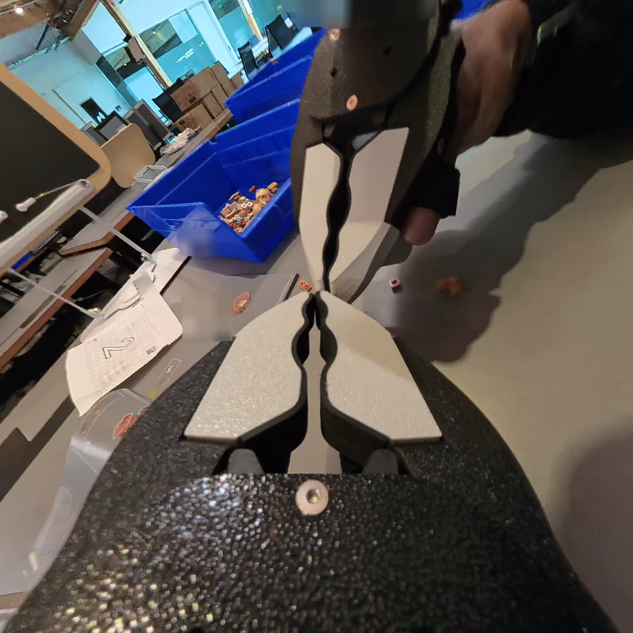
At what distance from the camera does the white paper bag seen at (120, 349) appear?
364 mm
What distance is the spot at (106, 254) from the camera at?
1423 mm
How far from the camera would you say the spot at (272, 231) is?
330 mm
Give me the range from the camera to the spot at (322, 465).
172 mm
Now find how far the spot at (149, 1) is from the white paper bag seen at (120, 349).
8059 mm
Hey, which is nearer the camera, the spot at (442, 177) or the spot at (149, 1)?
The spot at (442, 177)
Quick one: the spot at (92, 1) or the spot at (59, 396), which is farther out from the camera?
The spot at (92, 1)
